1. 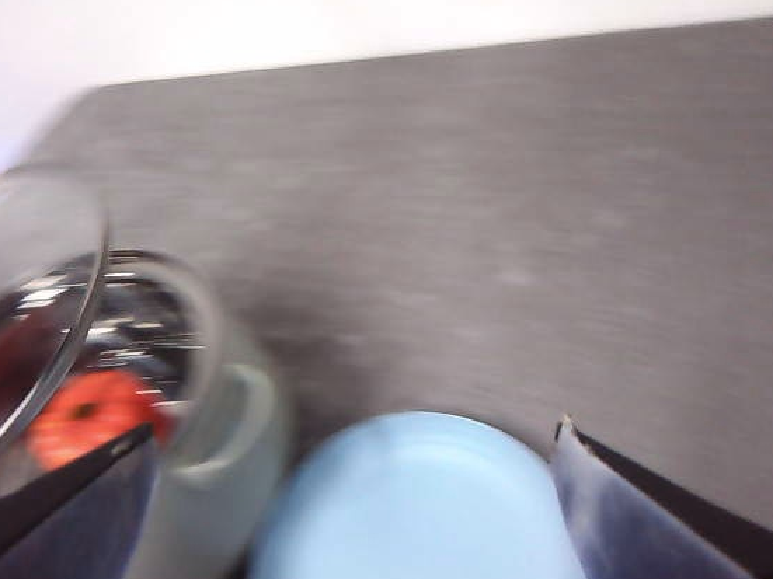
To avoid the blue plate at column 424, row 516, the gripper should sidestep left.
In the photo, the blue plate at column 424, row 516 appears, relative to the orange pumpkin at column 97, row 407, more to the right.
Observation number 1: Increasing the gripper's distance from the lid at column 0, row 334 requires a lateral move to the right.
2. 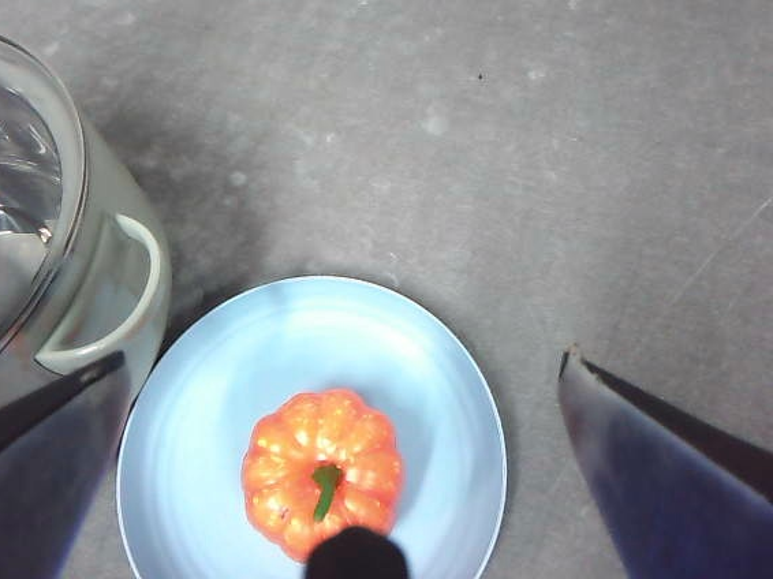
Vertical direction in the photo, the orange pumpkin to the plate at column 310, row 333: up.
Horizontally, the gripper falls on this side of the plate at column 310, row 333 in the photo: right
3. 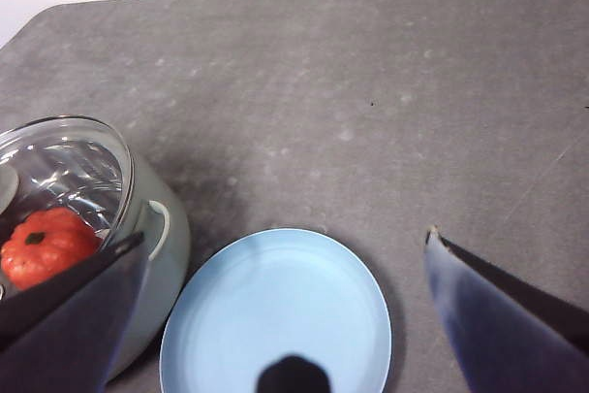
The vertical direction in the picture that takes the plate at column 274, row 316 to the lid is up.
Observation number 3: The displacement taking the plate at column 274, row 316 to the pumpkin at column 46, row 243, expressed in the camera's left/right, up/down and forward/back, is 0.202 m to the left, 0.069 m up and 0.008 m back.
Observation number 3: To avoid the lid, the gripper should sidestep right.
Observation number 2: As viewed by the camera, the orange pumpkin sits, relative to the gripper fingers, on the left.
